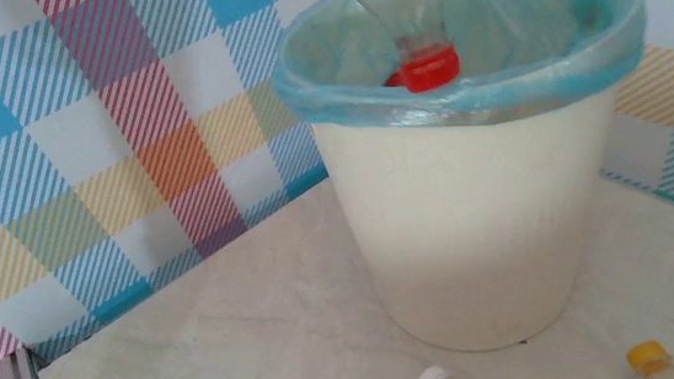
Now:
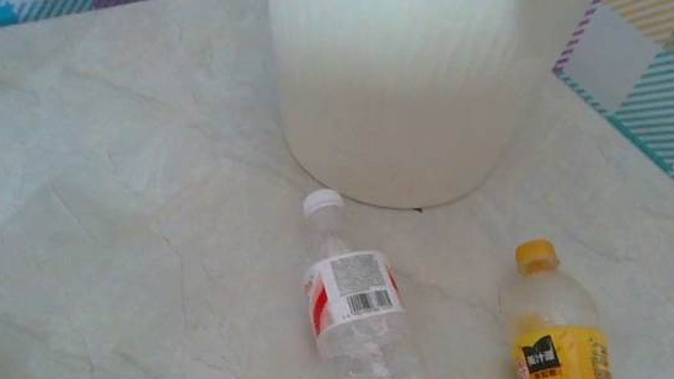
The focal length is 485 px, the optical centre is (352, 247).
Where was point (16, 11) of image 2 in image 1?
[148, 280]
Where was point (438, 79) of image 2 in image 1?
[507, 254]
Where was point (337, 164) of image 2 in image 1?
[442, 330]
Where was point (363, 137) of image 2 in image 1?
[459, 307]
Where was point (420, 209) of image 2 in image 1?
[524, 341]
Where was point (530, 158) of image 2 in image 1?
[600, 258]
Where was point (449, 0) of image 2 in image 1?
[498, 209]
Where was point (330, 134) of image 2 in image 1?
[430, 311]
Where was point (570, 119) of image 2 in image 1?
[620, 209]
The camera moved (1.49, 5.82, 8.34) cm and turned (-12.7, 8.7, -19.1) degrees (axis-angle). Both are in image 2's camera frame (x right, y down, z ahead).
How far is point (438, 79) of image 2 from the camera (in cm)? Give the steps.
Match in image 1: (507, 254)
Lens distortion: small
Corrected for the turn = (507, 254) rotated by (12.7, -8.7, 19.1) degrees = (438, 186)
Parallax in y = 186 - 79 = 107 px
Pixels from centre = 186 - 247 = -61 px
Depth = (focal length * move down - pixels from centre * move ahead) / parallax = (485 * 5.82 - (-61) * 8.34) / 107 = (2822.7 - (-508.74)) / 107 = 3331.44 / 107 = 31.1 cm
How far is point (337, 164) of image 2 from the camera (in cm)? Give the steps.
Match in image 1: (442, 330)
Lens distortion: small
Corrected for the turn = (442, 330) rotated by (12.7, -8.7, 19.1) degrees = (354, 235)
Parallax in y = 235 - 164 = 71 px
Pixels from centre = 235 - 247 = -12 px
Depth = (focal length * move down - pixels from centre * move ahead) / parallax = (485 * 5.82 - (-12) * 8.34) / 71 = (2822.7 - (-100.08)) / 71 = 2922.78 / 71 = 41.2 cm
